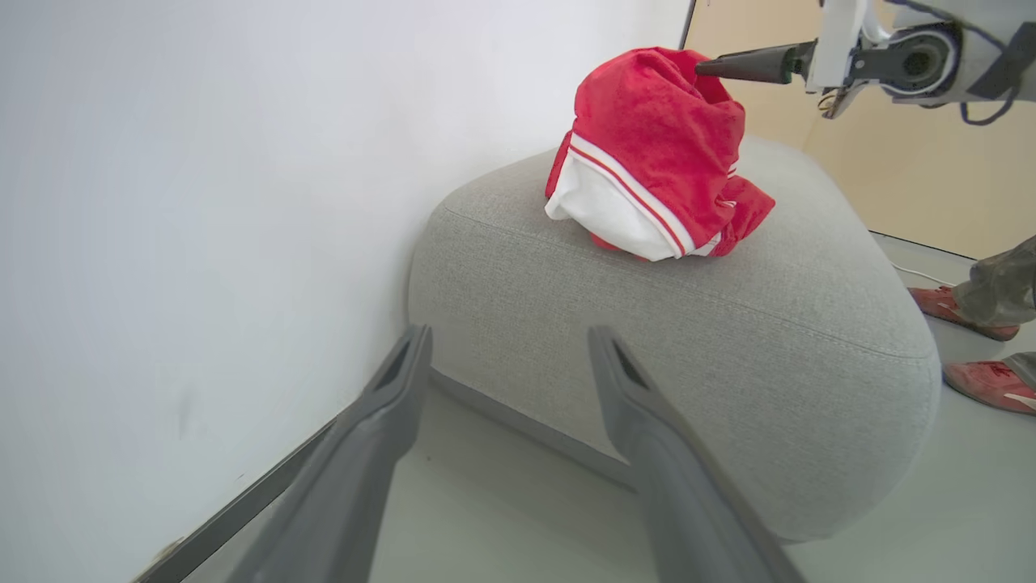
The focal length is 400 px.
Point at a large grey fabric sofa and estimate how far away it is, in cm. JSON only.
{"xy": [728, 341], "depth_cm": 34.6}
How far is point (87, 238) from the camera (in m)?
0.24
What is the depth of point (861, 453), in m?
0.32
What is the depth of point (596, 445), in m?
0.45
